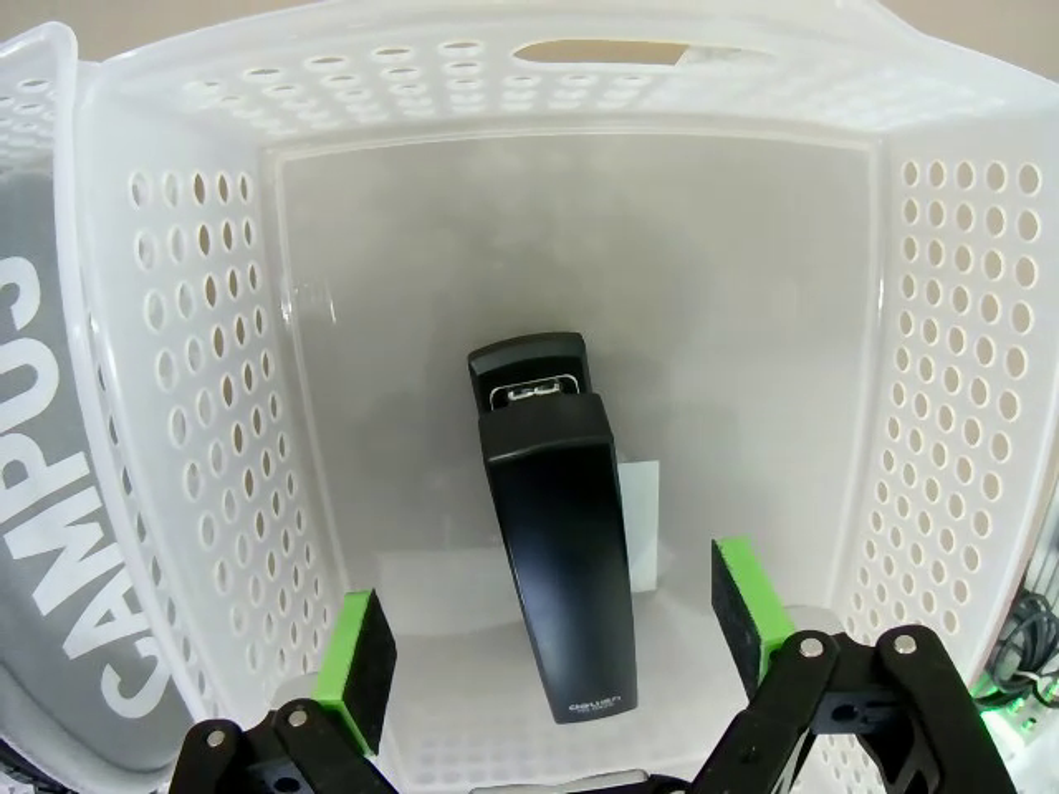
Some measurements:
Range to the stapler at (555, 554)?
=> Roughly 144 mm from the viewpoint.
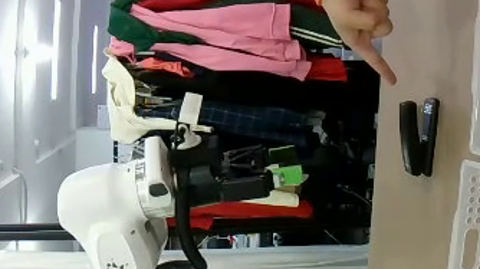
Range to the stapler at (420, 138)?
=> Roughly 779 mm from the viewpoint.
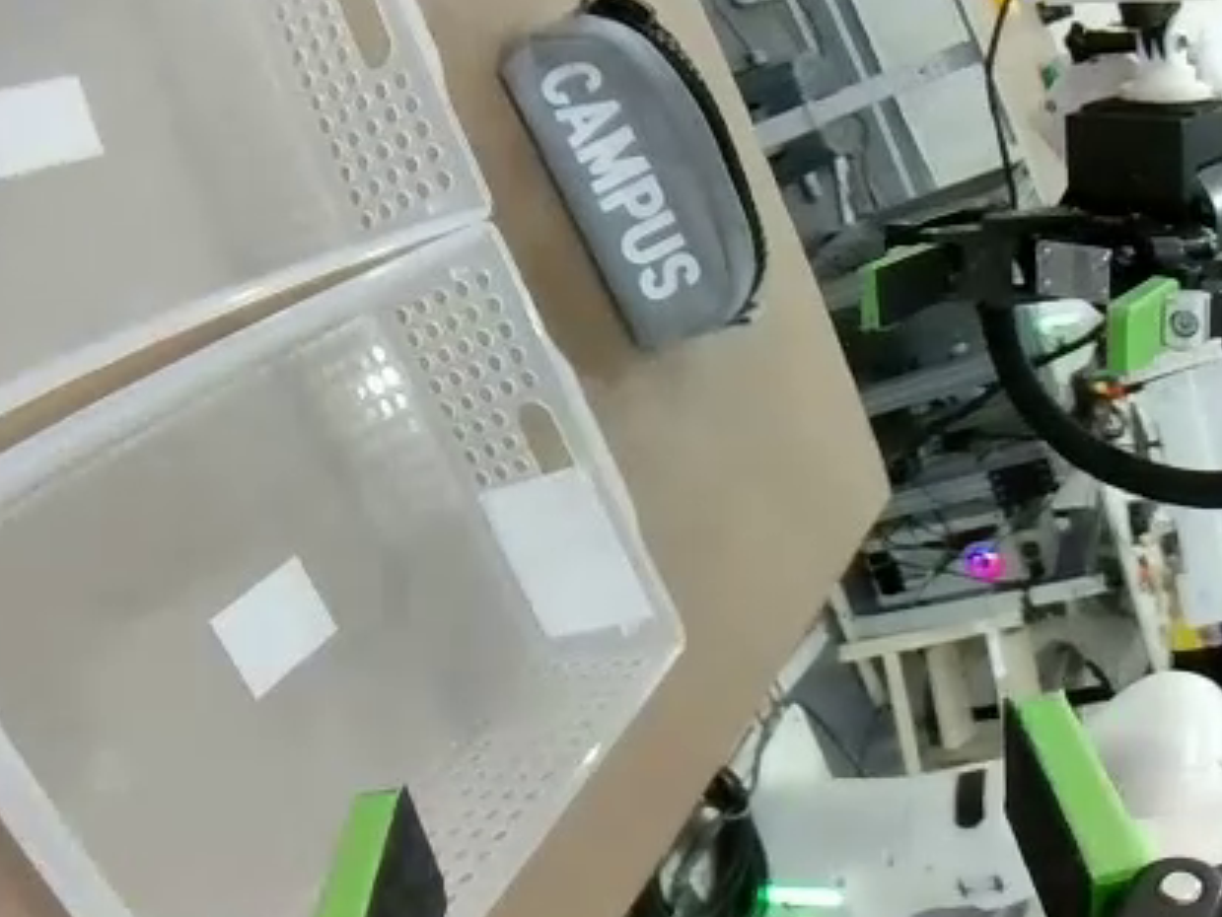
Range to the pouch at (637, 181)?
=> Roughly 616 mm from the viewpoint.
